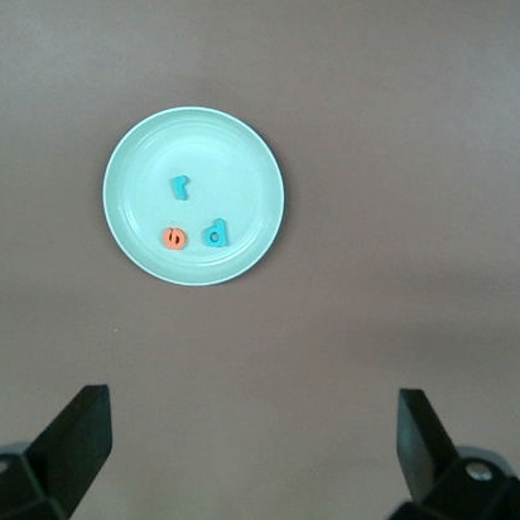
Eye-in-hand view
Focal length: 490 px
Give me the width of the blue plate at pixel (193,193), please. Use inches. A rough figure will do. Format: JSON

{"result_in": 8}

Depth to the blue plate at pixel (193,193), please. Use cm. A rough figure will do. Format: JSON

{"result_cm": 56}

